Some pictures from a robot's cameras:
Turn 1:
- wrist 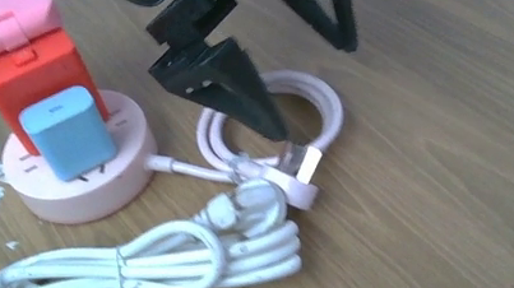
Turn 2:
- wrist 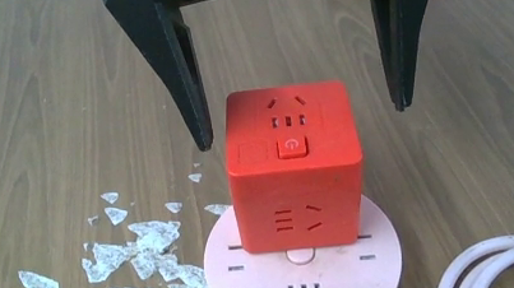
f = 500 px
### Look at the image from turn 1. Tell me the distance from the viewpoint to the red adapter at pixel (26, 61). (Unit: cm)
29.5 cm, roughly.

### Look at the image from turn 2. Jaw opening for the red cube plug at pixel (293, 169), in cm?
5.6 cm

